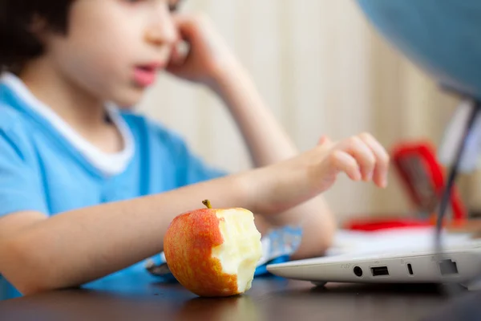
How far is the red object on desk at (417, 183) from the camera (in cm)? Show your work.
Edge pixels: (344, 223), (462, 222)
Real size ≈ 38.1 cm
Size in pixels = √((462 − 344)² + (223 − 222)²) = 118 px
Focal length ≈ 540 px
Distance from the camera = focal length × real size ÷ size in pixels = 540 × 38.1 ÷ 118 = 174.4 cm
